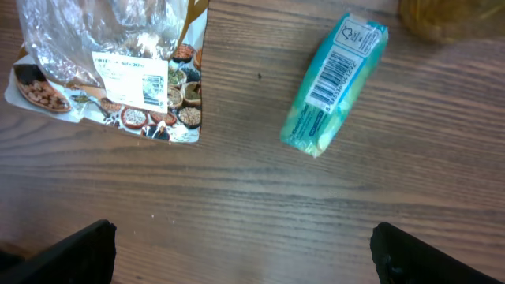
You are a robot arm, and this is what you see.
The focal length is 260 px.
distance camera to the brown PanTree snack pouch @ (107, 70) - 18 centimeters.
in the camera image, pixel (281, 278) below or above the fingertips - Below.
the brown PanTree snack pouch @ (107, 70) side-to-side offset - 10 centimeters left.
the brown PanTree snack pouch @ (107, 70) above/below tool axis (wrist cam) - 4 centimeters up.
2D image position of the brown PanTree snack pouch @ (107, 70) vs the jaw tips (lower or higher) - Higher.
